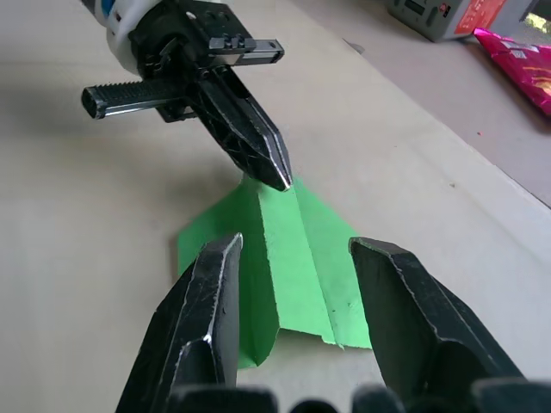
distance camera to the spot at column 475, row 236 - 221 millimetres
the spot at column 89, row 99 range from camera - 143 millimetres
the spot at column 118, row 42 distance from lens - 181 millimetres
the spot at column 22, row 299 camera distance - 158 millimetres
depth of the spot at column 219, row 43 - 160 millimetres
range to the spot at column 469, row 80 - 366 millimetres
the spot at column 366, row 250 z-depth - 92 millimetres
